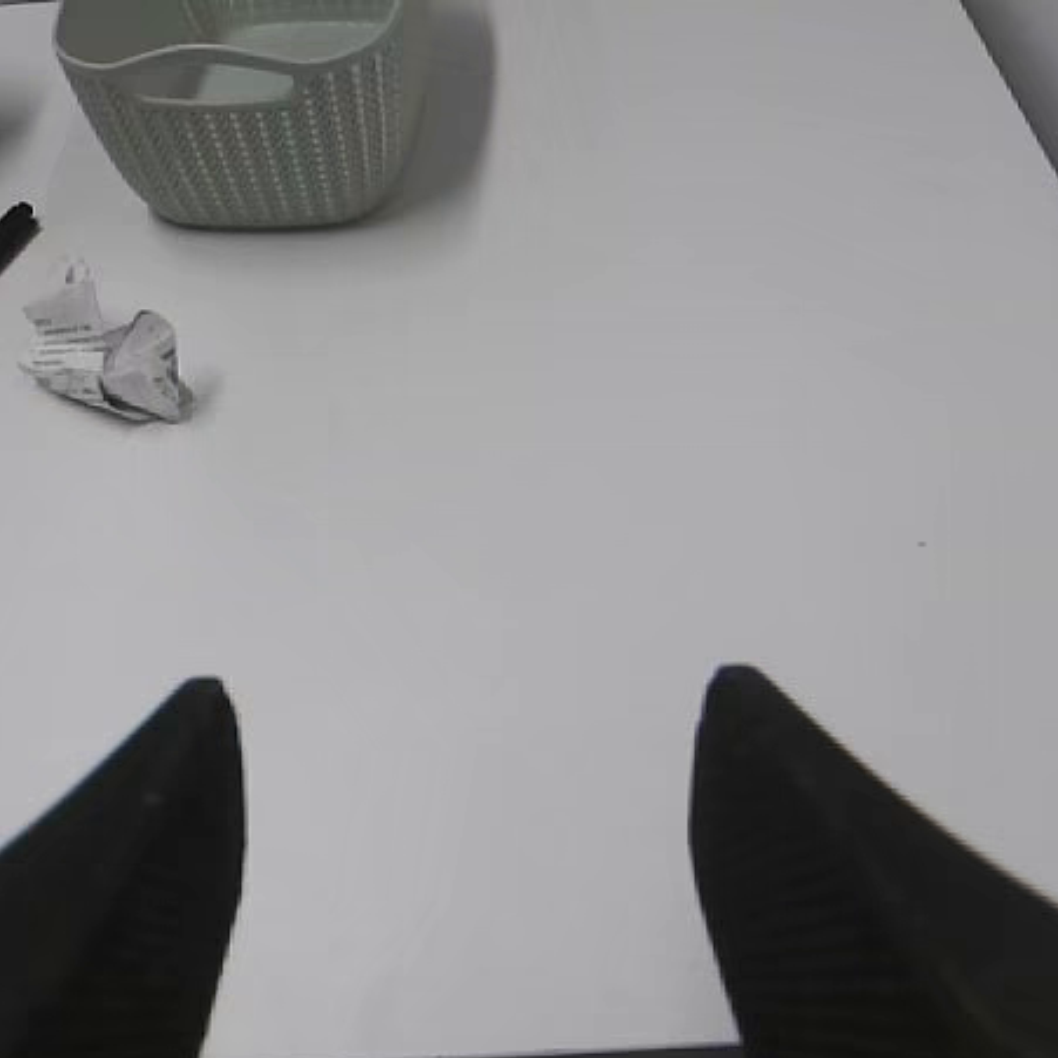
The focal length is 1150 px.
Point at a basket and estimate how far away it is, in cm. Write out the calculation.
Pixel: (240, 106)
Edge pixels: (87, 116), (418, 116)
Size in the image = 418 − 87 = 331 px
Physical size ≈ 14.1 cm
Depth = focal length × physical size / size in the image = 1150 × 14.1 / 331 = 49.0 cm
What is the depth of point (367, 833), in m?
0.356
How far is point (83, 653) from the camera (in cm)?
40.4
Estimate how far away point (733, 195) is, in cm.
52.9
